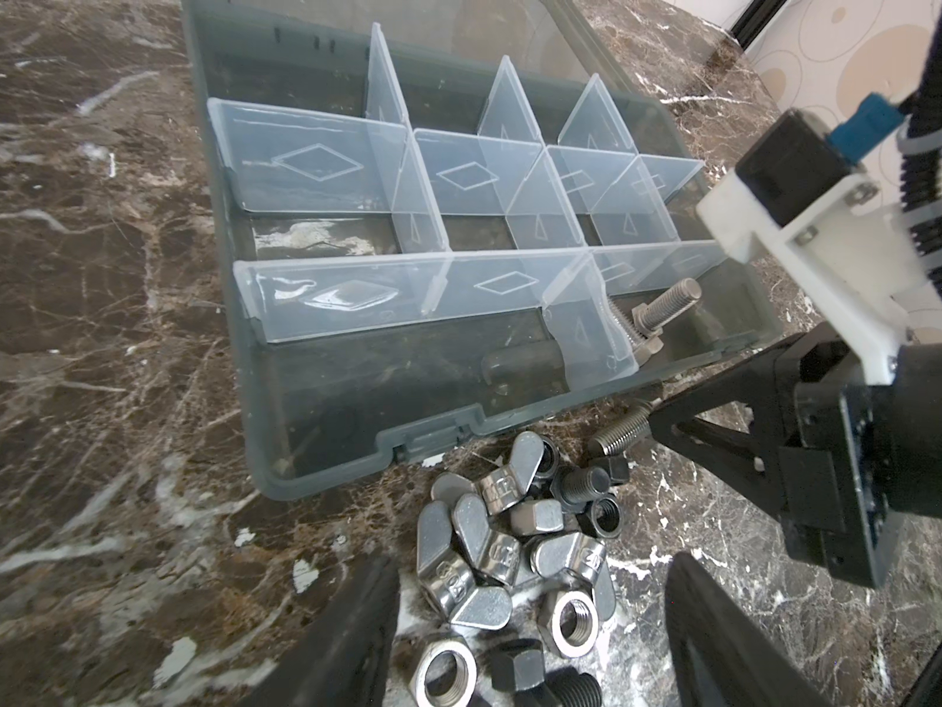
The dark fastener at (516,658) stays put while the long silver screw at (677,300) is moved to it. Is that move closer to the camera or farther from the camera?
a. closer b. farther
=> a
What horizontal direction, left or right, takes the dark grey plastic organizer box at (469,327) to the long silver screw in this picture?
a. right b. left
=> a
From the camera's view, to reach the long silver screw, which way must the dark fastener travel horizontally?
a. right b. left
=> a
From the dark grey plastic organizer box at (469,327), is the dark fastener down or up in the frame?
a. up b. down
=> b
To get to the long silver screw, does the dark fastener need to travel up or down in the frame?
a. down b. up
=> b
